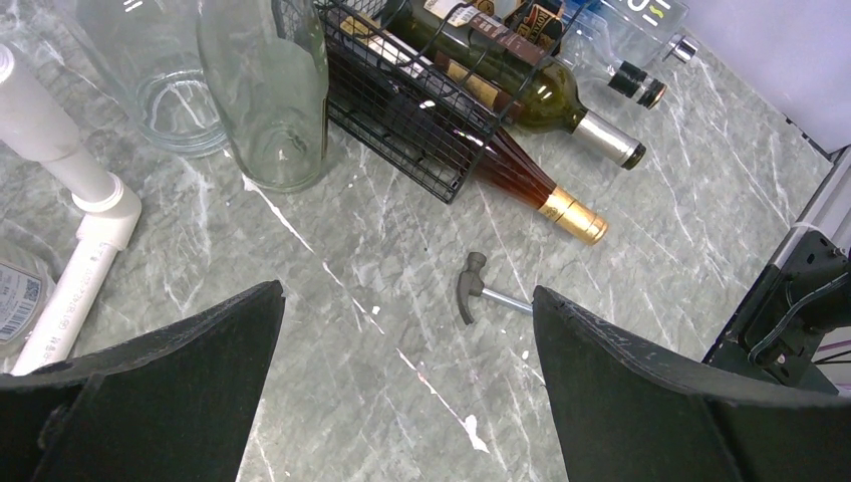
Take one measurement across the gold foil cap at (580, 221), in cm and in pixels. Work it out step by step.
Actual span ≈ 6.1 cm
Edge pixels: (548, 198), (601, 236)
Span in the image = √((601 - 548)² + (236 - 198)²) = 65 px
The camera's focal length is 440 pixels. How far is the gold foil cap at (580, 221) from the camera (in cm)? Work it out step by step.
Distance = focal length × actual span / span in the image = 440 × 6.1 / 65 = 41.3 cm
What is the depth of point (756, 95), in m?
0.589
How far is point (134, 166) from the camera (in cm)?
37.8
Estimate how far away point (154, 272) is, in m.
0.354
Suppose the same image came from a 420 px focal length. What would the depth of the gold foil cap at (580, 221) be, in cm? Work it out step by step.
Distance = focal length × actual span / span in the image = 420 × 6.1 / 65 = 39.4 cm
